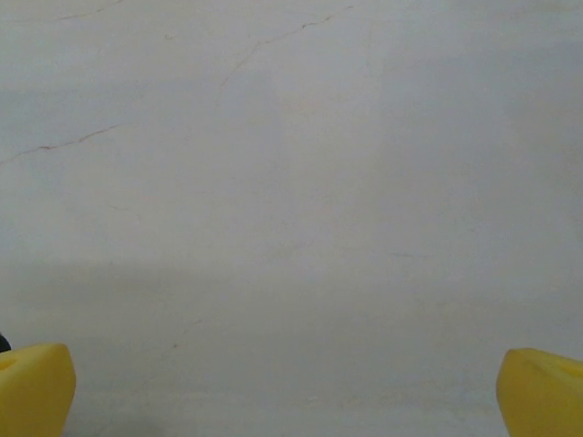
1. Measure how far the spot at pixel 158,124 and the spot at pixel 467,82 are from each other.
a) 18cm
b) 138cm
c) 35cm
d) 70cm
a
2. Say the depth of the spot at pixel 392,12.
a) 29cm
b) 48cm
a
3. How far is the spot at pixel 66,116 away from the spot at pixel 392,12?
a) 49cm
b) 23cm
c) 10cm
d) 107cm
b
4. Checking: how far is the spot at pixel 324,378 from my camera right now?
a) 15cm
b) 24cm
a
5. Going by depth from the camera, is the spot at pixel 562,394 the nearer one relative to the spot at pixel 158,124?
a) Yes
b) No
a
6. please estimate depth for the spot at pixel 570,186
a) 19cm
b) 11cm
a
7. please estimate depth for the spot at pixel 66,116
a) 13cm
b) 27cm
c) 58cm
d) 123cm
b
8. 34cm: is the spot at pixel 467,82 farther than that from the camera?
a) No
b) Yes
a
